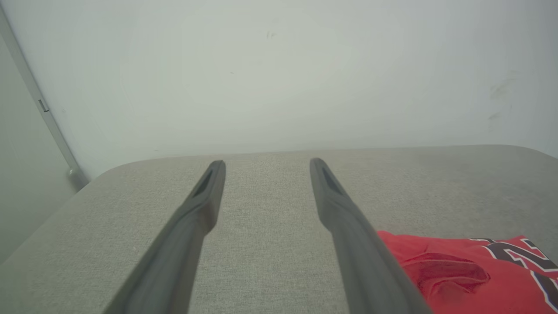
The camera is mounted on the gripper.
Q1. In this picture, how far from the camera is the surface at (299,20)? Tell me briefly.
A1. About 53.4 cm from the camera.

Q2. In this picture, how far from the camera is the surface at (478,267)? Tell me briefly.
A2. About 16.4 cm from the camera.

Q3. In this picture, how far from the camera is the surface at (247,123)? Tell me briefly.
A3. About 65.4 cm from the camera.

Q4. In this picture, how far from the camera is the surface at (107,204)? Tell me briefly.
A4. About 36.0 cm from the camera.

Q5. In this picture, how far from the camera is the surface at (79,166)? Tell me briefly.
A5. About 72.2 cm from the camera.

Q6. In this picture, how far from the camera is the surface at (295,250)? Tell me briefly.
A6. About 26.5 cm from the camera.

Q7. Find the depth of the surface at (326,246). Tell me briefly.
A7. It's roughly 26.8 cm from the lens.

